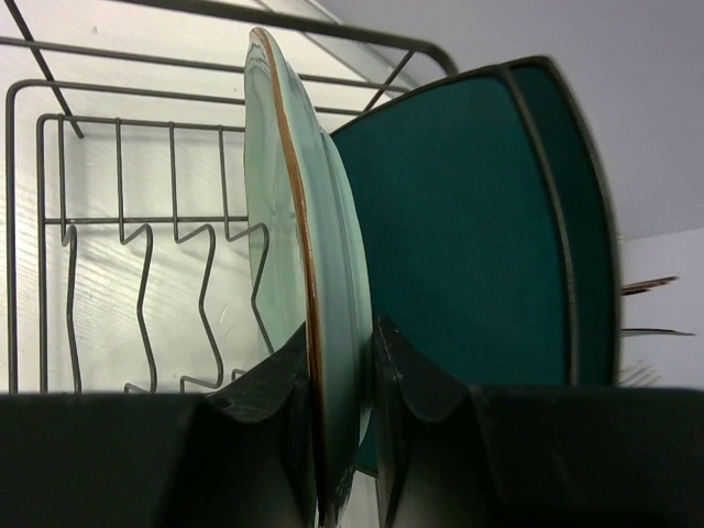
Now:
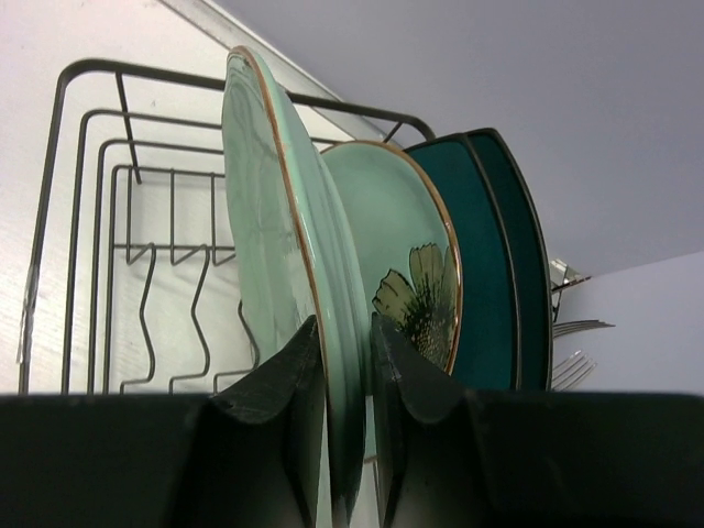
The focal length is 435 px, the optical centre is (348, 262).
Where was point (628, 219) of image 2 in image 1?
[691, 174]
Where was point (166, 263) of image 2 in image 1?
[115, 240]
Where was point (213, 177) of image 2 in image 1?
[173, 128]
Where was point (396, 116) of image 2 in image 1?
[407, 42]
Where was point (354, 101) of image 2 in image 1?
[355, 26]
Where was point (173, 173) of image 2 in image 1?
[119, 123]
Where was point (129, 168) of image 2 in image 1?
[59, 119]
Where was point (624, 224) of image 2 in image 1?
[684, 180]
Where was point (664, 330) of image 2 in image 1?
out of view
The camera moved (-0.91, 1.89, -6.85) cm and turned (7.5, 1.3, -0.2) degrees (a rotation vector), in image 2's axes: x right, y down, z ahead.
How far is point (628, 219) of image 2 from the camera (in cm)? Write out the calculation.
Match in image 1: (691, 174)
Lens distortion: small
Corrected for the turn = (691, 174) rotated by (-7.5, -1.3, 0.2) degrees = (670, 234)
Shift in x = 670 - 628 = 42 px
Pixels from centre = 670 - 348 = 322 px
Depth = (focal length * move right - pixels from centre * move ahead) / shift = (435 * (-0.91) - 322 * (-6.85)) / 42 = (-395.85 - (-2205.7)) / 42 = 1809.85 / 42 = 43.1 cm
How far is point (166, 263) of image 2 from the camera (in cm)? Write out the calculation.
Match in image 1: (115, 240)
Lens distortion: small
Corrected for the turn = (115, 240) rotated by (-7.5, -1.3, 0.2) degrees = (102, 296)
Shift in x = 102 - 166 = -64 px
Pixels from centre = 102 - 348 = -246 px
Depth = (focal length * move right - pixels from centre * move ahead) / shift = (435 * (-0.91) - (-246) * (-6.85)) / (-64) = (-395.85 - 1685.1) / (-64) = -2080.95 / (-64) = 32.5 cm
